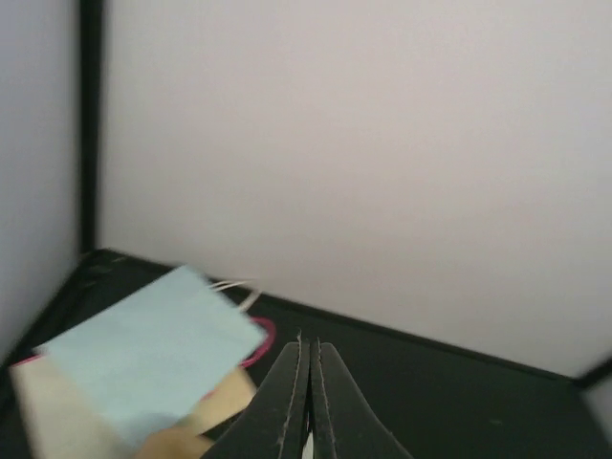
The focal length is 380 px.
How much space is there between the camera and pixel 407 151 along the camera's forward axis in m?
0.585

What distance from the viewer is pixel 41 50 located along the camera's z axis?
43.2 centimetres

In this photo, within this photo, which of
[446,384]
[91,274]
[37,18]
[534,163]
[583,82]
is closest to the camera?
[37,18]

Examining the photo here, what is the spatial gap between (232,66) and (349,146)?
20.6 cm

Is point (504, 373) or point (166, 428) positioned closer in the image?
point (166, 428)

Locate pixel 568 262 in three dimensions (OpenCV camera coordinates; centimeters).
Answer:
(50.6, 5.9, 71.8)

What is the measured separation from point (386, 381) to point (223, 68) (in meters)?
0.612

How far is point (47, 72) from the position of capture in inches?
17.88

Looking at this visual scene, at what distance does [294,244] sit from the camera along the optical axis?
2.315 feet

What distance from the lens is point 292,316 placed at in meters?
0.759

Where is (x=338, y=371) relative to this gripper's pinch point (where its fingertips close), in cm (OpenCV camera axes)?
(0.5, -0.6, -2.3)

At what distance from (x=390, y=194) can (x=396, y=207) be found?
0.099 feet

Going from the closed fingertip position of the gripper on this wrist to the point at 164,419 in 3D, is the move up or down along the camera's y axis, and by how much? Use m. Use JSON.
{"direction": "down", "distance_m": 0.220}

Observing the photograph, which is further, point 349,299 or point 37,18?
point 349,299

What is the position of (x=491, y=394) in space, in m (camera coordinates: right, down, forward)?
(0.389, 0.342, 0.780)

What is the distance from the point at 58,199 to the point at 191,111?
0.248m

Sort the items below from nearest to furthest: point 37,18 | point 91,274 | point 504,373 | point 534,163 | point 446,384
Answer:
point 37,18
point 534,163
point 91,274
point 446,384
point 504,373

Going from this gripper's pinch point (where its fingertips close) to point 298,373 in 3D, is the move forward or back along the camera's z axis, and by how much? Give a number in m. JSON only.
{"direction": "back", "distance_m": 0.020}

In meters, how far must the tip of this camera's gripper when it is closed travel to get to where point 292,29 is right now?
0.490

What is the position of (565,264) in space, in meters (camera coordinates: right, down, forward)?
(0.503, 0.063, 0.721)

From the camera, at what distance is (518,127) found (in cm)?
55.5

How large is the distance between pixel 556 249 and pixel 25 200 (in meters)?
0.867

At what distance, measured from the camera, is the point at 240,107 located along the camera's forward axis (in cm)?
55.1

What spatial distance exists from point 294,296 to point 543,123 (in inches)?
21.18

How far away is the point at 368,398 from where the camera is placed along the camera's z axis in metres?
0.671

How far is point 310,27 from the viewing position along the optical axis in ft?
1.584

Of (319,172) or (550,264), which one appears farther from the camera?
(550,264)
